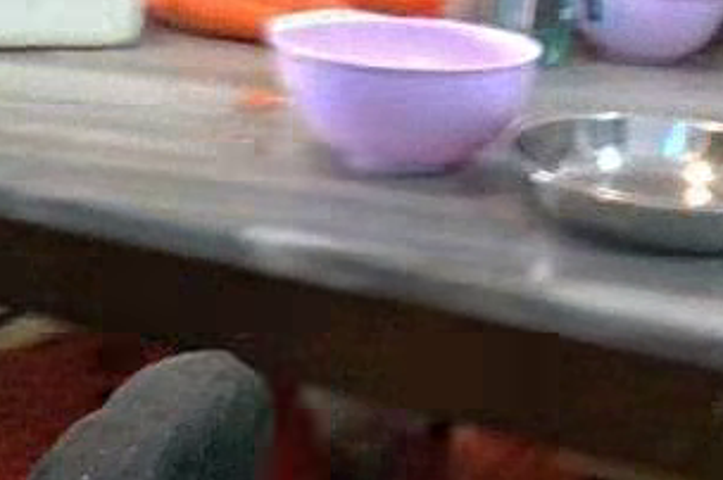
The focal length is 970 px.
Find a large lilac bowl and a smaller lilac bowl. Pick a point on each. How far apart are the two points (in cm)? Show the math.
Large lilac bowl: at (407, 86), depth ≈ 44.6 cm
Smaller lilac bowl: at (650, 15), depth ≈ 77.8 cm
Offset across the image ≈ 22.7 cm
Depth offset = 77.8 − 44.6 = 33.2 cm
Distance = √(offset across the image² + depth offset²) = √(22.7² + 33.2²) = 40.2 cm
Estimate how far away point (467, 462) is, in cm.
105.6
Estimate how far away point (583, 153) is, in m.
0.50
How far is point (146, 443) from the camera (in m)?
0.08
